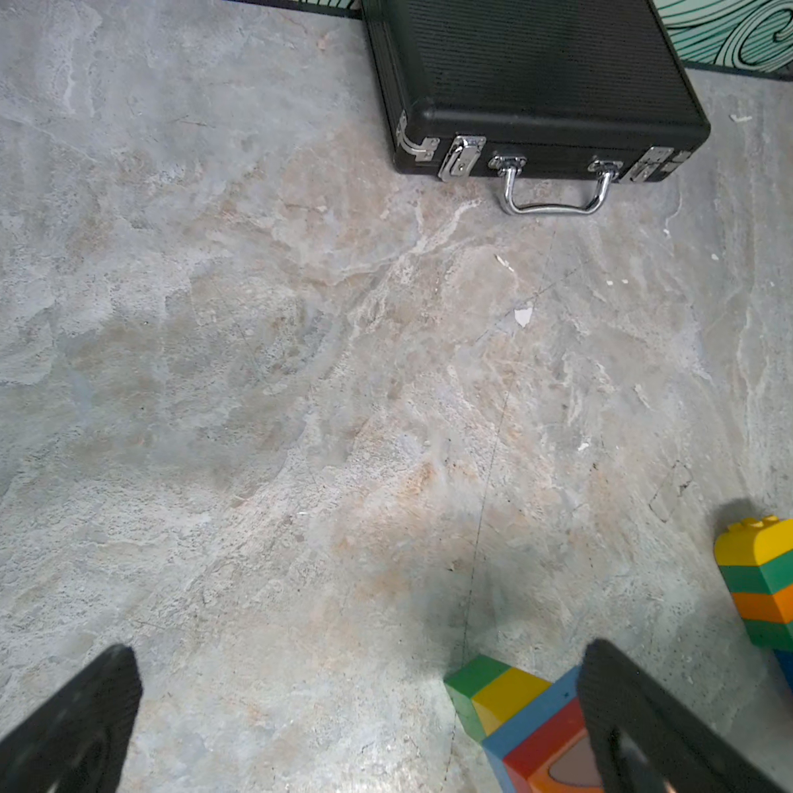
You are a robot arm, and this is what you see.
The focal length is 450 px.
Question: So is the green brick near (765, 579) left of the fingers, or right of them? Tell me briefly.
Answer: Confirmed: right.

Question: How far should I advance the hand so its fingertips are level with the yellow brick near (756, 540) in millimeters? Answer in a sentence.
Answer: That'd be 189 millimetres.

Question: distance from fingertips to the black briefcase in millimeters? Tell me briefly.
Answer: 430 millimetres.

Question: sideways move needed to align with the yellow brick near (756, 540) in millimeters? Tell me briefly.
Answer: 295 millimetres to the right, approximately.

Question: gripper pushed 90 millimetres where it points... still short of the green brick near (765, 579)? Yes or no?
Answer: yes

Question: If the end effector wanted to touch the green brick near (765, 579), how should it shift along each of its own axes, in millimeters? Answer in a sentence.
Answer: You'd move 294 millimetres to the right, 162 millimetres down and 171 millimetres forward.

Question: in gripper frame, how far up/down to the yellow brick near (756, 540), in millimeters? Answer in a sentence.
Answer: It's 144 millimetres down in the gripper's frame.

